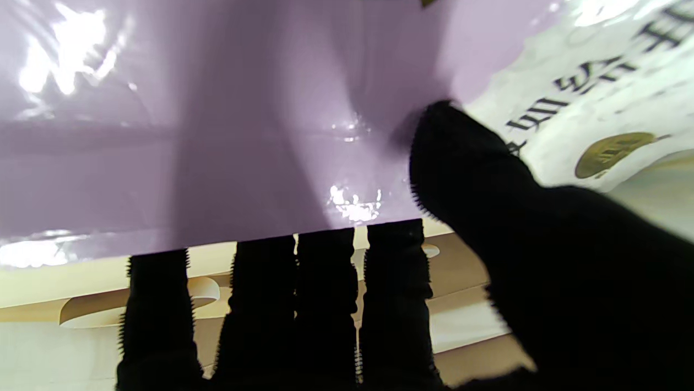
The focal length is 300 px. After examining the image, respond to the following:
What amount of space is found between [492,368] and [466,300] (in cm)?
11.1

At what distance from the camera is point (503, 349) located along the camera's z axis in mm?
505

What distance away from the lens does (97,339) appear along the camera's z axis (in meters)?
0.42

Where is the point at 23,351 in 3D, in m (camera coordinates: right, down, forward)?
(-0.452, 0.219, 0.394)

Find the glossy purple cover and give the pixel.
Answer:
(217,118)

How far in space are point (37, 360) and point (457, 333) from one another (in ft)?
2.04

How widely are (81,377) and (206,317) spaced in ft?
0.59

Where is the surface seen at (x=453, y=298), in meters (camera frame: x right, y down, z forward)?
(0.180, 0.174, 0.514)

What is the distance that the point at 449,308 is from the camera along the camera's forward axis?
1.662ft

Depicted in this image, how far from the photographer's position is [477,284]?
1.724 ft

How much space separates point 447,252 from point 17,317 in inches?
25.91

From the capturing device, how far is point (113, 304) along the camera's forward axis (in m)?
0.41

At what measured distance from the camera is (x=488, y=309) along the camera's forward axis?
51.0cm

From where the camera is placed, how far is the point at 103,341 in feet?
1.40

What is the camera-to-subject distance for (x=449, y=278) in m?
0.53
